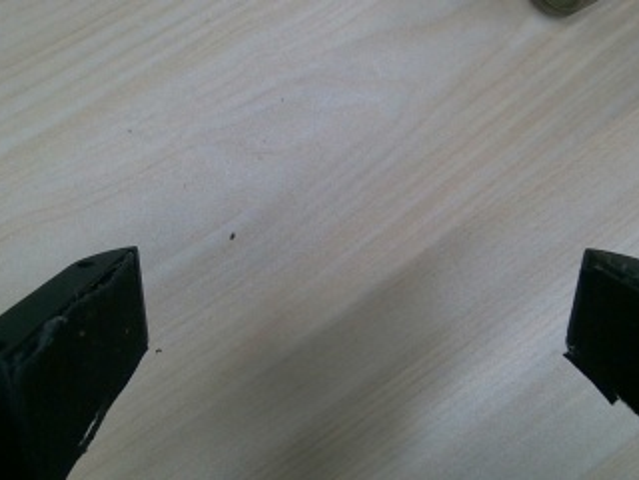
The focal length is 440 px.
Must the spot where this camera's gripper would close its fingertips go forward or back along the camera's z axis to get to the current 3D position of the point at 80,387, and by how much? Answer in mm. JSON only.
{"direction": "back", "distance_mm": 42}

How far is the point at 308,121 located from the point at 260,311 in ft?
0.214

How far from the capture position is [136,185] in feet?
0.469

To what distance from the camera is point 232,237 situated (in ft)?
0.460

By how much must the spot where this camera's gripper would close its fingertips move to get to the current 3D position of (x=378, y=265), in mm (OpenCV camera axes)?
(10, 0, 25)

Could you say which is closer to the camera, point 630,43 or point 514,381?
point 514,381

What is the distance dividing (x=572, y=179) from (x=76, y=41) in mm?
177

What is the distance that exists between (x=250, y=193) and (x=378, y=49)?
6.8 centimetres

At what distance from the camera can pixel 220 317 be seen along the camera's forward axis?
0.446 ft

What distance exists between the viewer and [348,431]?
0.131 meters

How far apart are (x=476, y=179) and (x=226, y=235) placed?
0.084 meters

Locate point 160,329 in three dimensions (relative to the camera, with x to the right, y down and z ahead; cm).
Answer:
(-5.0, 2.8, 13.5)

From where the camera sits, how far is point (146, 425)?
13.0 cm

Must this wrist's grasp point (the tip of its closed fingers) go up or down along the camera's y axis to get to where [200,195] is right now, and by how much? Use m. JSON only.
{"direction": "up", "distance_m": 0.022}

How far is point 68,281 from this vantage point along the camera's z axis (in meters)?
0.076

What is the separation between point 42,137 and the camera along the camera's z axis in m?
0.146

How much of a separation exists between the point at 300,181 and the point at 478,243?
0.201 ft

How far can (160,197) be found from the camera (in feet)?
0.467

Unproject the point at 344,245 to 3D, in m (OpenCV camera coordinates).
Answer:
(0.008, 0.002, 0.140)

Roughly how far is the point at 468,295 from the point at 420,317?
0.055 ft

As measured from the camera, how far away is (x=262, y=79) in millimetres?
150

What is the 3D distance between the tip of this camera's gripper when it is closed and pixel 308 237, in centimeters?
3.1

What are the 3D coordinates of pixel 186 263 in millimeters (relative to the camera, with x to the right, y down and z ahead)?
(-43, 7, 139)
